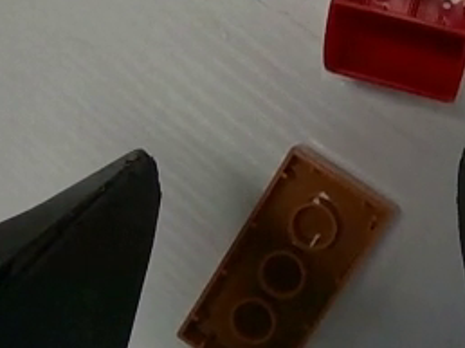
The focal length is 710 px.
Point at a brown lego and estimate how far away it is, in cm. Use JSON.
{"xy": [318, 220], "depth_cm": 19.1}
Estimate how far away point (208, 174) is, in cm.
20.6
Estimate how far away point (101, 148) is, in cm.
21.1
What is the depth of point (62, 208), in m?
0.109
